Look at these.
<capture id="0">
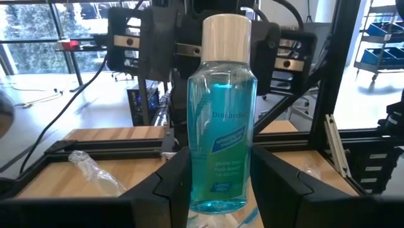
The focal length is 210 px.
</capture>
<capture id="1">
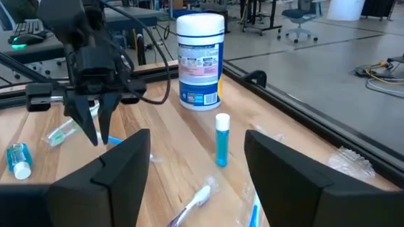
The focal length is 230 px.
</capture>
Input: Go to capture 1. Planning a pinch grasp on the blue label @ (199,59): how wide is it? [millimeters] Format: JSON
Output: {"estimate_mm": 96}
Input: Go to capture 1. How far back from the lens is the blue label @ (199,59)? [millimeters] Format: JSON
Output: {"estimate_mm": 507}
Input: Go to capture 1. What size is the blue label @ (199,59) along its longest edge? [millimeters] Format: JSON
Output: {"estimate_mm": 145}
